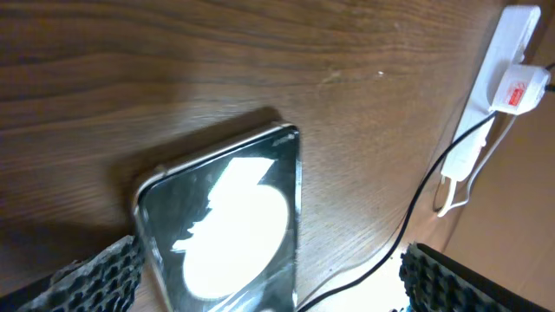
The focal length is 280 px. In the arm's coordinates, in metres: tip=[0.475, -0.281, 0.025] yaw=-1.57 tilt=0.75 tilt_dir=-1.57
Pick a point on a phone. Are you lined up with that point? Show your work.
Phone: at (217, 199)
Where the gripper would land if lowered straight down: (228, 217)
Offset right in the image ≈ -0.005 m
Offset up in the image ≈ 0.010 m
Image right, in the arm's axes = (cos(yaw), sin(yaw)) = (cos(-1.57), sin(-1.57)) = (0.001, -1.000)
Image up, in the arm's axes = (-sin(yaw), cos(yaw)) = (1.000, 0.001)
Move = offset right * image right + offset up * image up = -0.005 * (0.001, -1.000) + 0.010 * (1.000, 0.001) = (0.010, 0.005) m
Goal = tip + move = (0.475, -0.281) + (0.010, 0.005) = (0.485, -0.276) m
Length of the move = sqrt(0.010^2 + 0.005^2) = 0.011 m
Lined up (within 0.02 m)? 0.011 < 0.02, so yes
